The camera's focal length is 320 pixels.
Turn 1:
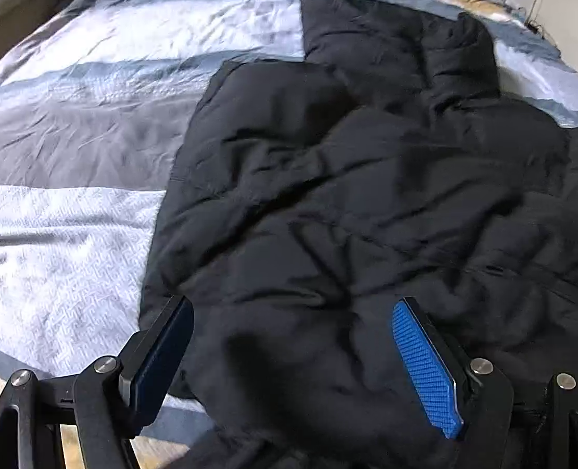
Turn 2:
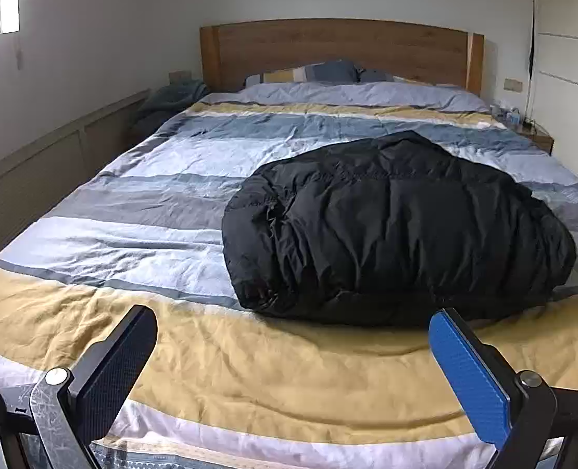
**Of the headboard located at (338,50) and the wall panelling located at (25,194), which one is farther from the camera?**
headboard

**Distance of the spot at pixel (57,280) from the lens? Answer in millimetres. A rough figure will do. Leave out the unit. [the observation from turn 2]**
473

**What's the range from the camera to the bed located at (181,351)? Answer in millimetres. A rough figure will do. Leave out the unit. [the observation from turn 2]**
382

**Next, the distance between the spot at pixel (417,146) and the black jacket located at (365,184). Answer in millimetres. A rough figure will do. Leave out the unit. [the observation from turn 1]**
41

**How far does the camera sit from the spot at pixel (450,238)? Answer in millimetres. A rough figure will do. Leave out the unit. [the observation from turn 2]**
362

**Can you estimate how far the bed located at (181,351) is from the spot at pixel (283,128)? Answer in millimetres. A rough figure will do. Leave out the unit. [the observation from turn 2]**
972

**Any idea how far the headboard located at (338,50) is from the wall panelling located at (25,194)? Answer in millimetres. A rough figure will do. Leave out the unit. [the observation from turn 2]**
1881

